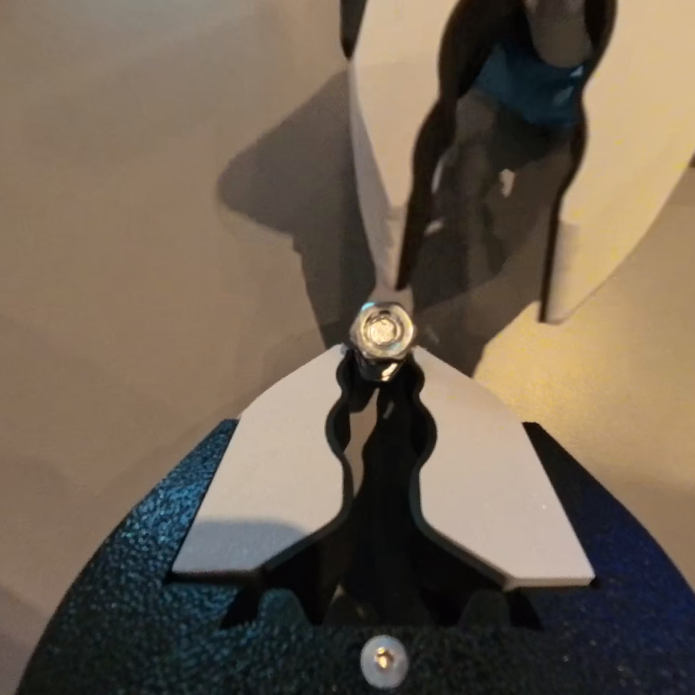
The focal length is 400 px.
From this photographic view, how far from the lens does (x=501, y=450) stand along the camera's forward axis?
83 mm

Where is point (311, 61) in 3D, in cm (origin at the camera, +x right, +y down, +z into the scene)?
(-1.4, -12.7, 19.6)

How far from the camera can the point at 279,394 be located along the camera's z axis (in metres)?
0.105

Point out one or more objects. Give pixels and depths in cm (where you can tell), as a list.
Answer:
- silver hex nut (381, 332): 11.3 cm
- table (82, 213): 18.0 cm
- small silver bolt (374, 368)

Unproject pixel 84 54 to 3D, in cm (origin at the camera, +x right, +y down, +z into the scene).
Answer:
(-11.7, -13.0, 20.6)

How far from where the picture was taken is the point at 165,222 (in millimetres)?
176

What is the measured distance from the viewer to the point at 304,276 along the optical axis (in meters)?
0.163

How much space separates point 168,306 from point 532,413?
0.468ft

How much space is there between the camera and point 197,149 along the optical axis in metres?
0.186

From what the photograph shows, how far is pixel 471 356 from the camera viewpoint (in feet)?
0.484

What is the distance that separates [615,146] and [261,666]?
0.102 m

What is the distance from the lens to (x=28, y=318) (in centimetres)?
16.7

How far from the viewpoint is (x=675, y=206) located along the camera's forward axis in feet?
0.522

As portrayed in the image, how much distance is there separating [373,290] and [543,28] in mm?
94
